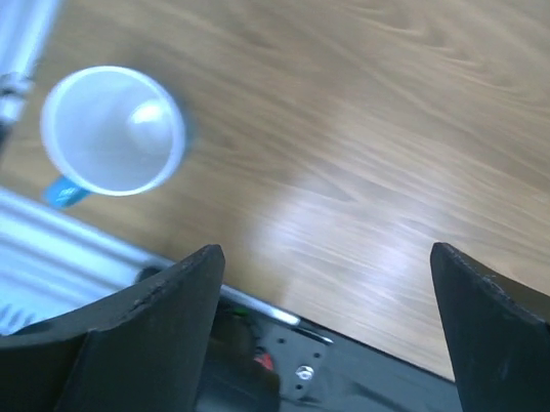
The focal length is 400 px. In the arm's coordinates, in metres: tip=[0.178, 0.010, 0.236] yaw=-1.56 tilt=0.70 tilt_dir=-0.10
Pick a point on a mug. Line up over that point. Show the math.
Mug: at (115, 131)
Spot straight below the gripper: (306, 178)
Gap right in the image ≈ -0.151 m
Gap up in the image ≈ 0.046 m
Image right, in the arm's axes = (cos(yaw), sin(yaw)) = (cos(-1.56), sin(-1.56)) = (0.011, -1.000)
Image up, in the arm's axes = (-sin(yaw), cos(yaw)) = (1.000, 0.011)
Move = gap right × image right + gap up × image up = -0.151 × (0.011, -1.000) + 0.046 × (1.000, 0.011) = (0.044, 0.152) m
Goal = tip + move = (0.178, 0.010) + (0.044, 0.152) = (0.222, 0.162) m
Distance to move = √(0.044² + 0.152²) = 0.158 m
Lined up before the move (within 0.02 m)? 0.158 ≥ 0.02, so no
